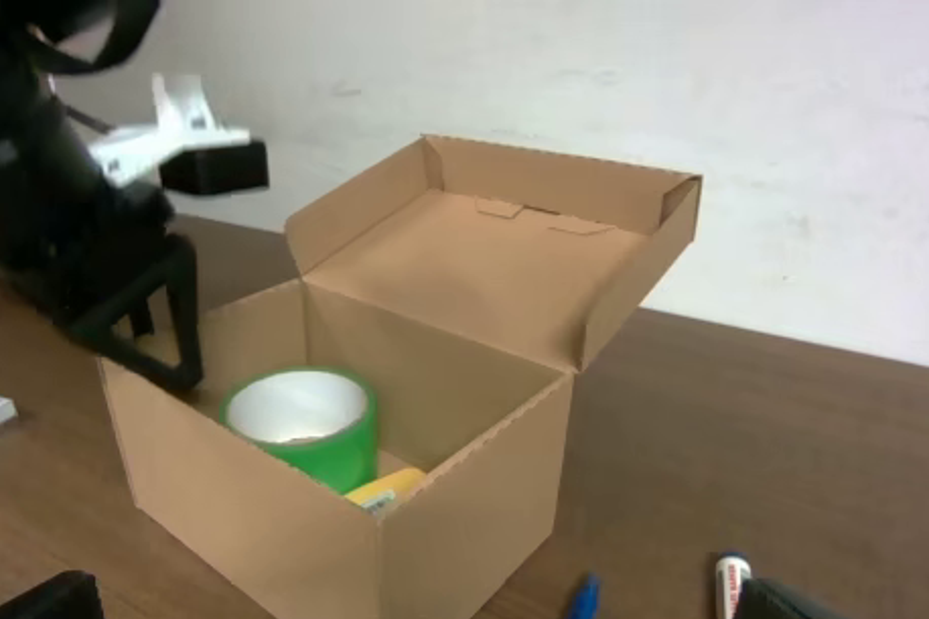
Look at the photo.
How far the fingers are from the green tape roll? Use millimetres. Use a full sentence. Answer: The green tape roll lies roughly 290 millimeters from the fingertips.
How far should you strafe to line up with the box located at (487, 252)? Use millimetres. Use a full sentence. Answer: The left-right offset of the box located at (487, 252) with respect to the end effector is 38 millimeters to the right.
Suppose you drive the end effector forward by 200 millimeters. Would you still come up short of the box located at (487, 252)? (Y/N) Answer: Y
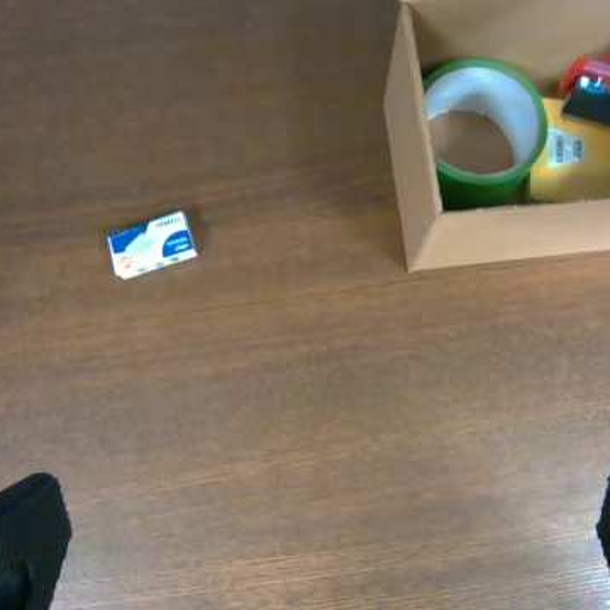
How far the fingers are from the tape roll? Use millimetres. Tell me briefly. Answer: The tape roll lies roughly 343 millimeters from the fingertips.
